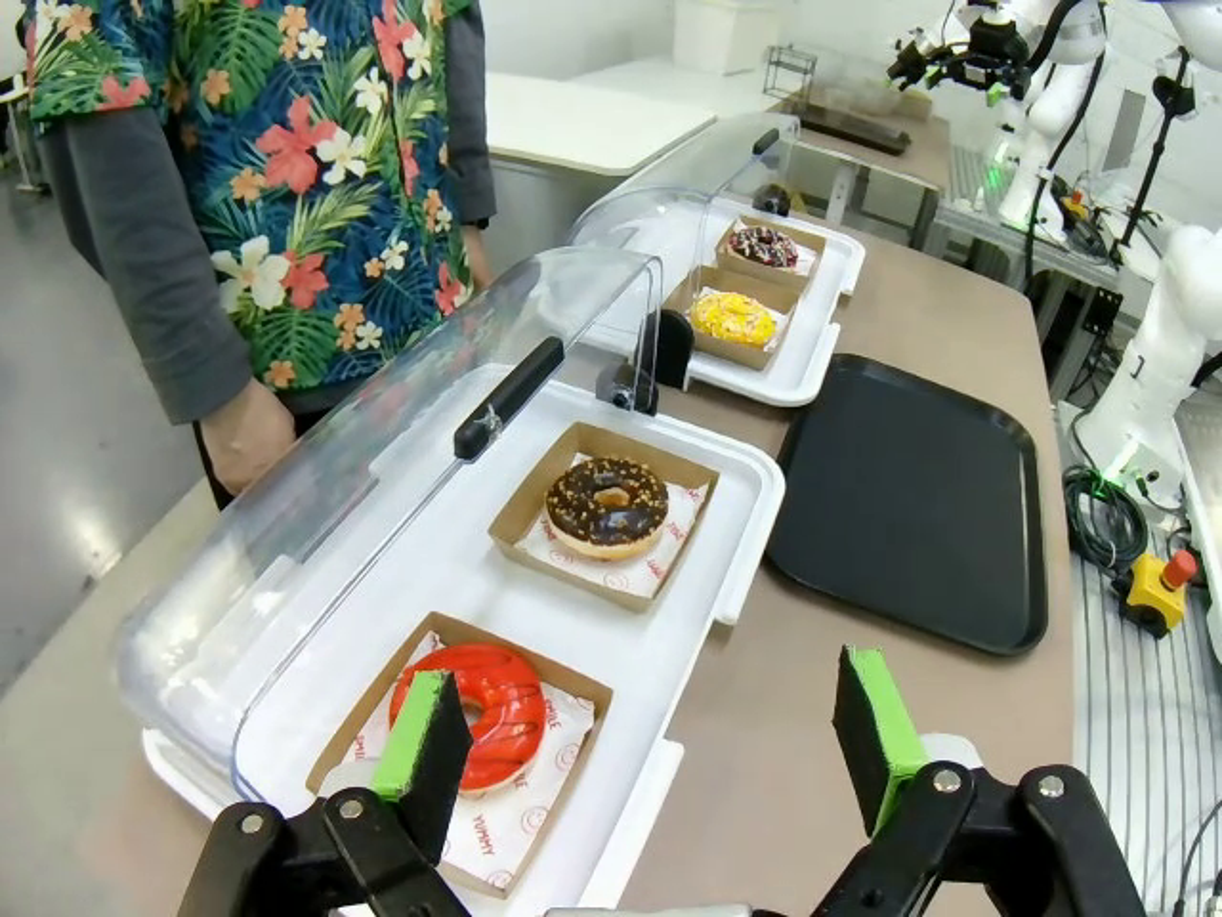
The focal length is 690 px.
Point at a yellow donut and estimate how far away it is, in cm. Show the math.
Pixel: (728, 316)
Endpoints: (692, 308), (776, 326)
Apparent span = √((776 - 692)² + (326 - 308)²) = 86 px
True span ≈ 9.4 cm
Depth = focal length · true span / apparent span = 690 · 9.4 / 86 = 75.4 cm
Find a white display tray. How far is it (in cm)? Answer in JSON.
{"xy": [791, 381], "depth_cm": 69.7}
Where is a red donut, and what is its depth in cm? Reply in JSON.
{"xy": [493, 679], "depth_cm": 39.2}
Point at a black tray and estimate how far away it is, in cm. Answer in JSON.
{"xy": [909, 511], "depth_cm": 58.2}
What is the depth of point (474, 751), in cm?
36.3
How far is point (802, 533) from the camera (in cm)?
55.2
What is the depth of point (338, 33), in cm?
45.8
